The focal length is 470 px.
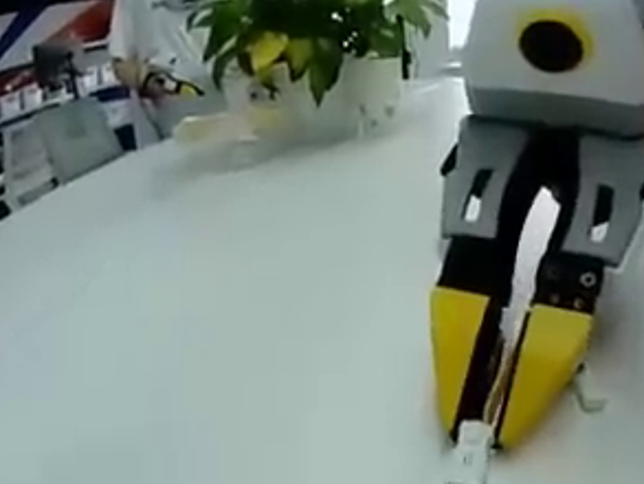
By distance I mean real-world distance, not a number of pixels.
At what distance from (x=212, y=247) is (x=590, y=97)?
0.289 m

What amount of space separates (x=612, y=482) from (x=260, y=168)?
0.538 meters

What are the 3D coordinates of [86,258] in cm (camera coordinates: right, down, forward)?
(-23.3, 0.9, 41.0)

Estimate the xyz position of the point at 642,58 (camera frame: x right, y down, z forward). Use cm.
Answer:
(10.4, -6.8, 12.2)

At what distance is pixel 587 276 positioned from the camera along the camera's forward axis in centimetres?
14.2

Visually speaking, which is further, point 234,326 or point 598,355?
point 234,326

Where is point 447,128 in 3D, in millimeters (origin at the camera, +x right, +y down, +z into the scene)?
(176, -168, 648)

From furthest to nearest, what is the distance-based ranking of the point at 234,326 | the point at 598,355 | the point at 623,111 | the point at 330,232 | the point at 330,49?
the point at 330,49 > the point at 330,232 > the point at 234,326 > the point at 598,355 > the point at 623,111

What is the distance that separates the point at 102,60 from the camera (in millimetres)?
4970

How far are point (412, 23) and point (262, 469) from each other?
2.219 ft

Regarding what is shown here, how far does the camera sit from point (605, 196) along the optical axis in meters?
0.153

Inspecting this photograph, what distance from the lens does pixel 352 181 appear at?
17.92 inches

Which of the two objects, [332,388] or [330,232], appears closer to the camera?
[332,388]

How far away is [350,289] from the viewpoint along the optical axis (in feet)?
0.843

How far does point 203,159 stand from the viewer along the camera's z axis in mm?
748

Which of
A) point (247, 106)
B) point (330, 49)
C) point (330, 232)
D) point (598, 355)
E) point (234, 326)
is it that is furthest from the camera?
point (247, 106)

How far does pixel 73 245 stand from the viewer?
1.534 feet

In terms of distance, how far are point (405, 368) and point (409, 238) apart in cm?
13.4

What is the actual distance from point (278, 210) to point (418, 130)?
33.0cm

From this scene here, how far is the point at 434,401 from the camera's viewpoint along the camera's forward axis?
0.163m

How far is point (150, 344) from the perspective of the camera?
0.244 meters

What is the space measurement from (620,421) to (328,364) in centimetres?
12.2

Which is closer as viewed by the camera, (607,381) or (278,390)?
(607,381)
